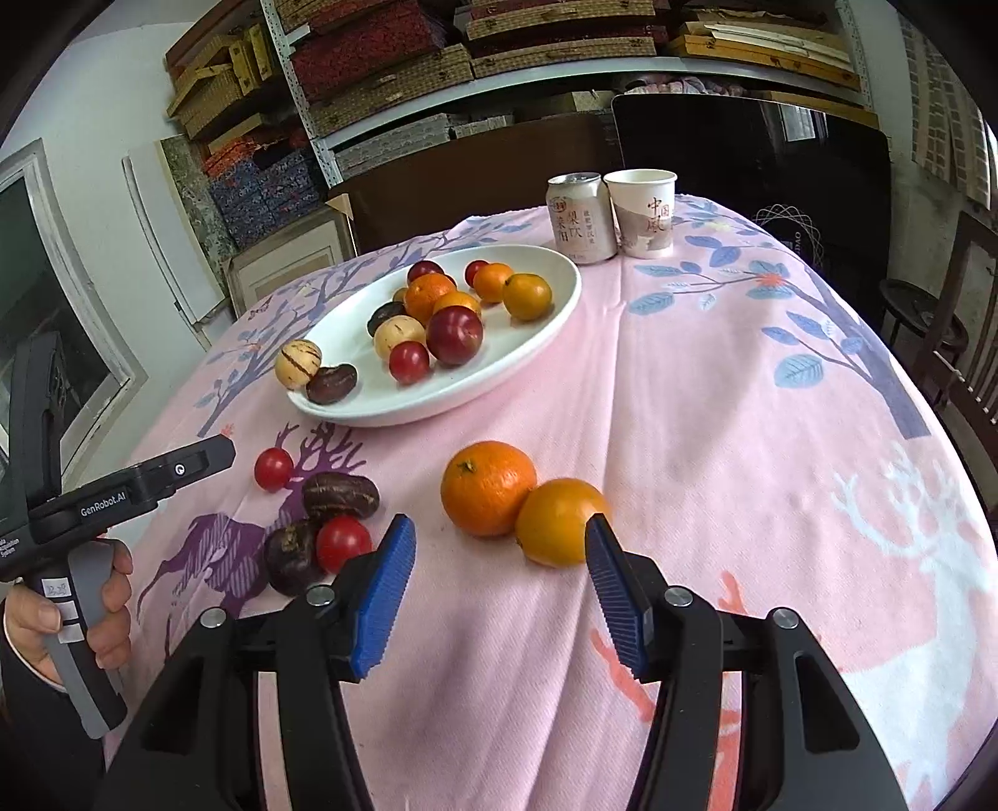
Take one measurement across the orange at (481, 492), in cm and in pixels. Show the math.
Actual size ≈ 4.3 cm
Opposite edges: (463, 529), (507, 444)
Size in pixels = √((507 − 463)² + (529 − 444)²) = 96 px
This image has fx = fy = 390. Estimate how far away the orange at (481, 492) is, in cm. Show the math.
Distance from the camera = focal length × actual size ÷ size in pixels = 390 × 4.3 ÷ 96 = 17.5 cm
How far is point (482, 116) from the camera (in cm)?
96.5
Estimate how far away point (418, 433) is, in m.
0.24
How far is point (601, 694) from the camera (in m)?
0.11
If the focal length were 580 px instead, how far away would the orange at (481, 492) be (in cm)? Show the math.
Distance from the camera = focal length × actual size ÷ size in pixels = 580 × 4.3 ÷ 96 = 26.0 cm
